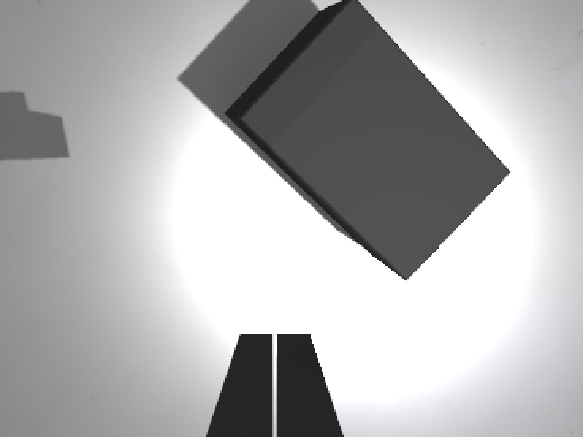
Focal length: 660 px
[INFO] measured depth of the box at column 368, row 136: 9.7 inches
[INFO] distance from camera to point column 287, row 228: 11.8 inches
[INFO] estimated depth of point column 314, row 208: 11.8 inches
[INFO] nearest pick (point column 45, row 16, point column 453, row 349): point column 45, row 16
[INFO] closest between point column 331, row 86 and point column 60, row 333: point column 331, row 86
[INFO] point column 106, row 404 depth from viewpoint: 11.7 inches
